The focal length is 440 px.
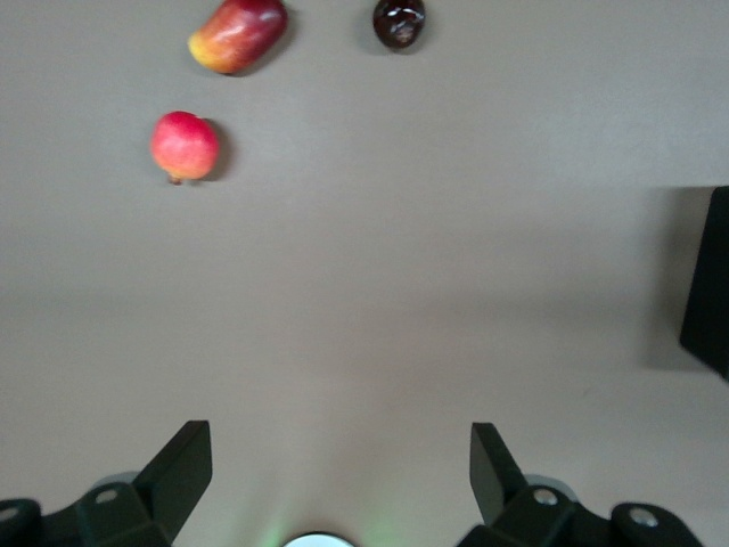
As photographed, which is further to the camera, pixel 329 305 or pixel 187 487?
pixel 329 305

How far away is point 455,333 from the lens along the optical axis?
62.1 centimetres

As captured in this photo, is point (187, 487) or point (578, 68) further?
point (578, 68)

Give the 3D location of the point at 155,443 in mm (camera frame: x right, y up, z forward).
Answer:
(-332, -258, 683)

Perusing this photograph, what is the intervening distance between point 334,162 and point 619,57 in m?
0.371

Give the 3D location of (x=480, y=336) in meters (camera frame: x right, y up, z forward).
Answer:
(0.157, -0.082, 0.621)

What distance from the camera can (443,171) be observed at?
0.572 metres

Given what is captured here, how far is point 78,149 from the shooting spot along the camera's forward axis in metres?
0.585

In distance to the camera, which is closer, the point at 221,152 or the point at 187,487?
the point at 187,487

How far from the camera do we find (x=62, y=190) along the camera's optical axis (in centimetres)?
59.8

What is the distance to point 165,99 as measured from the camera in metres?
0.566

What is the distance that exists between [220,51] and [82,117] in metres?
0.223

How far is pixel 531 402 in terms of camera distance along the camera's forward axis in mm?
640

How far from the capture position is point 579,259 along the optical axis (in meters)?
0.591

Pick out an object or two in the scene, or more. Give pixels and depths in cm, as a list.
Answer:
- pomegranate (183, 147): 51.3 cm
- box (712, 286): 55.1 cm

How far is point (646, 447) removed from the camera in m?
0.649

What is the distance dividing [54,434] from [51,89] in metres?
0.512

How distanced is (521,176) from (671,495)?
54.1cm
